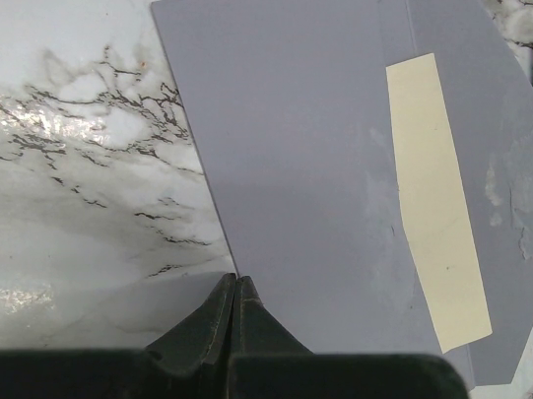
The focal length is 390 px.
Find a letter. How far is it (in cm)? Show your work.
Location: (432, 203)
Endpoints: (403, 62), (462, 344)
Apparent size = √((462 - 403)² + (344 - 62)²) = 288 px
Actual size ≈ 14.9 cm
Distance from the camera = focal length · actual size / apparent size = 390 · 14.9 / 288 = 20.2 cm
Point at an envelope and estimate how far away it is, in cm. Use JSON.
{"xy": [299, 174], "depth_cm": 15.9}
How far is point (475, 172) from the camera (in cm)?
19.6
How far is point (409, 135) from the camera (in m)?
0.176
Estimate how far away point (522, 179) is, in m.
0.210
